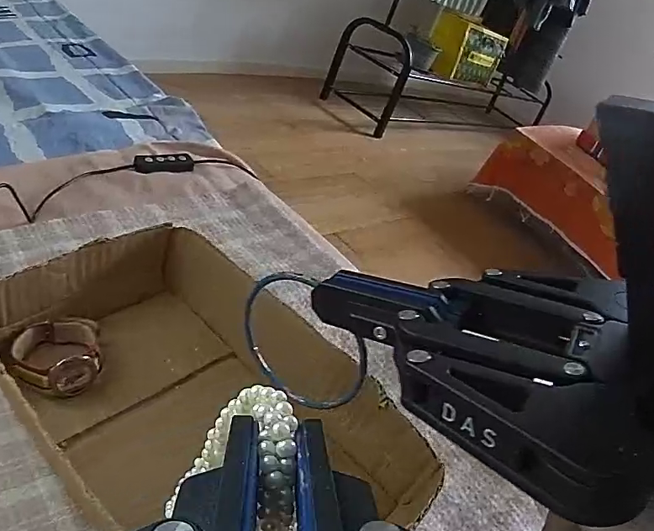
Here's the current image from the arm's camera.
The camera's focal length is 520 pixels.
1. What's the distance to the spot at pixel (462, 286) from the camera position? A rough figure will do. Write numbers in words.
Twenty centimetres.
2. What's the distance to the spot at pixel (564, 166) from the camera position? A rough figure will do. Write numbers in words.
One hundred forty-six centimetres.
3. What's the distance to the spot at pixel (609, 269) from the camera position? A rough figure will do. Write numbers in words.
One hundred forty-four centimetres.
4. What's the distance to the spot at pixel (176, 402) from the camera position? A rough figure will do. Write numbers in words.
Thirty-two centimetres.
5. What's the distance to the spot at pixel (398, 364) from the camera position? A rough figure will do. Write numbers in words.
Seventeen centimetres.
